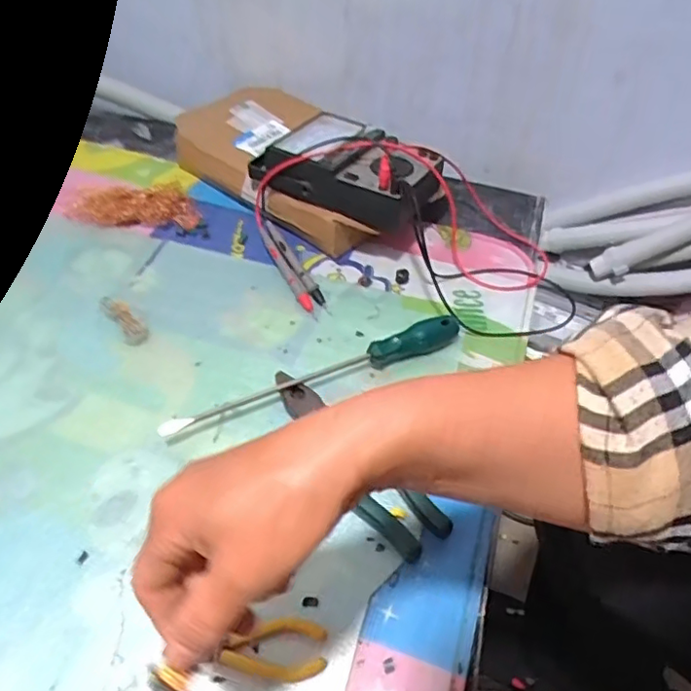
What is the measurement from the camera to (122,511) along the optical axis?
0.48 m

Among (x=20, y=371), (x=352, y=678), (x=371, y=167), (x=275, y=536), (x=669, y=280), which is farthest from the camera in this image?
(x=669, y=280)

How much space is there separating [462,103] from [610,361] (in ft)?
2.35

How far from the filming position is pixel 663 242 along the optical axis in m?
0.80

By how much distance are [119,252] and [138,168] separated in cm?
16.3

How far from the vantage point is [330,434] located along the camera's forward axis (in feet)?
0.83

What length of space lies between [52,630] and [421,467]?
31.1 cm

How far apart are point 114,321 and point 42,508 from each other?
19.5cm

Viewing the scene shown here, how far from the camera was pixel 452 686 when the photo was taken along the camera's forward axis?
404 mm

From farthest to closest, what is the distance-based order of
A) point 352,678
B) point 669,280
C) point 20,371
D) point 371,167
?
point 669,280
point 371,167
point 20,371
point 352,678

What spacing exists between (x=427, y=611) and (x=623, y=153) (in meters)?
0.77

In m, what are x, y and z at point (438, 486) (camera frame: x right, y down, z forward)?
(0.042, 0.064, 0.279)

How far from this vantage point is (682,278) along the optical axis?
805 millimetres

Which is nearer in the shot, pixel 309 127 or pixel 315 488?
pixel 315 488

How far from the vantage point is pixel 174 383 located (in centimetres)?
55.8

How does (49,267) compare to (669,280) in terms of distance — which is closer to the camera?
(49,267)

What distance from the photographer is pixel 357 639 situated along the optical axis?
41.9cm

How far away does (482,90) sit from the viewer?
2.833 feet

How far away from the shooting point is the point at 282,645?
41.4 centimetres

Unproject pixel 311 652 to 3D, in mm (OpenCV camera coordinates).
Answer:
(-23, 208, 412)

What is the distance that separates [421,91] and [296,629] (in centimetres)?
74.8

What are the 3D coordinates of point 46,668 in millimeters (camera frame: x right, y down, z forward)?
(-198, 214, 404)

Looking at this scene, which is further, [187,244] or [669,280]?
[669,280]
